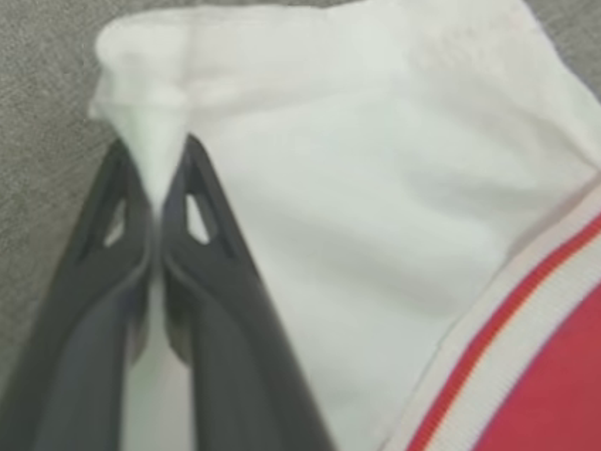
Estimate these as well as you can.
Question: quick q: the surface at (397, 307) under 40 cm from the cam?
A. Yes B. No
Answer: A. Yes

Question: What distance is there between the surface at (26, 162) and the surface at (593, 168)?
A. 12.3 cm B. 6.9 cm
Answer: A. 12.3 cm

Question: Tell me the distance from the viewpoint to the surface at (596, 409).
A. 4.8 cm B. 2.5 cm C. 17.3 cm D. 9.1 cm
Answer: C. 17.3 cm

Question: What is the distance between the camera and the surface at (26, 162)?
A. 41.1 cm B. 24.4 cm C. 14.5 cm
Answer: C. 14.5 cm

